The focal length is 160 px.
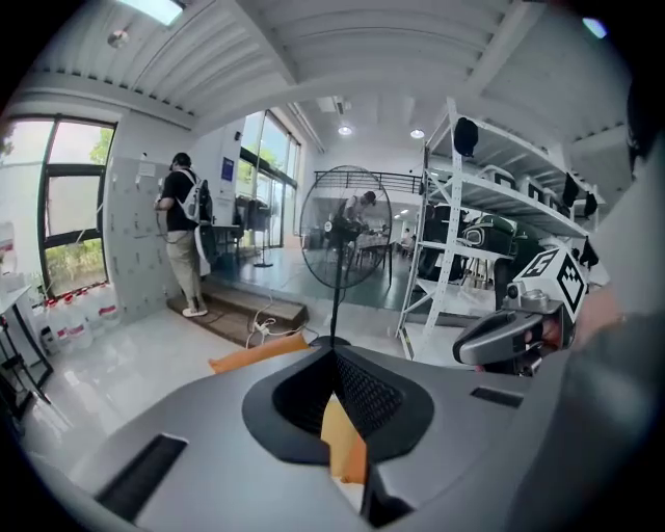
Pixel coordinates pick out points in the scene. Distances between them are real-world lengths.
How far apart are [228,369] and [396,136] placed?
8541mm

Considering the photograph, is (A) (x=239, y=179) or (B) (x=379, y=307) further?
(A) (x=239, y=179)

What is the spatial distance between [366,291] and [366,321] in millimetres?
492

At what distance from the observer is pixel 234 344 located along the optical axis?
1241 millimetres

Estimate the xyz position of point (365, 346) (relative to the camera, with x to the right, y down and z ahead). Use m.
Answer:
(0.332, 0.786, 1.437)

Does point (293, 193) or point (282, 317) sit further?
point (293, 193)

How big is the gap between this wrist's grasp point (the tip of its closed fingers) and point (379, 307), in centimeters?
162.3

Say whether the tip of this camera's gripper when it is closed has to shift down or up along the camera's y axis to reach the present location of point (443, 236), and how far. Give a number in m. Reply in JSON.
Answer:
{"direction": "up", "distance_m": 0.389}

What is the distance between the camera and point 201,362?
965 mm

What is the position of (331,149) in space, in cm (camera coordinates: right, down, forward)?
(1.4, -548.1, 624.4)

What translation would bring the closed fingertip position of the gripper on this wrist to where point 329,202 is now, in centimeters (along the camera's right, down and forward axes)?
(-2.0, -50.4, 92.4)

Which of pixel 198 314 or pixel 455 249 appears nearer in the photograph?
pixel 455 249

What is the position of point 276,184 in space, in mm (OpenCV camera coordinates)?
(-1875, -2846, 4846)

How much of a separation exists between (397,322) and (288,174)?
20.215 ft

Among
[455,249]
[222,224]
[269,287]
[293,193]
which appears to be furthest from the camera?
[293,193]

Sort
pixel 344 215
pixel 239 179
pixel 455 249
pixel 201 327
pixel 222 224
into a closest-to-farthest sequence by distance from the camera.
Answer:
pixel 455 249 → pixel 344 215 → pixel 201 327 → pixel 222 224 → pixel 239 179

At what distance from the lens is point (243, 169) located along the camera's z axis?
131.80 inches

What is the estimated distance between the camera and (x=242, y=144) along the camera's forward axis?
3025 millimetres

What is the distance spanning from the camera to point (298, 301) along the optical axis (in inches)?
70.67

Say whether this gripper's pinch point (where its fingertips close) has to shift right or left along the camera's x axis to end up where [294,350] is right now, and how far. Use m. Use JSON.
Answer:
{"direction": "left", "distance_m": 0.209}

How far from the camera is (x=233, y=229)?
2701 mm

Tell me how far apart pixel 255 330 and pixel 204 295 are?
1076 millimetres

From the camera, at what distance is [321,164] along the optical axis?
21.639ft

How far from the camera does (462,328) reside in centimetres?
134.9

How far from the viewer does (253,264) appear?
302.3 centimetres

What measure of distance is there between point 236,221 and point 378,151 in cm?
650.3

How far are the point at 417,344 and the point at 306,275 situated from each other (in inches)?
73.72
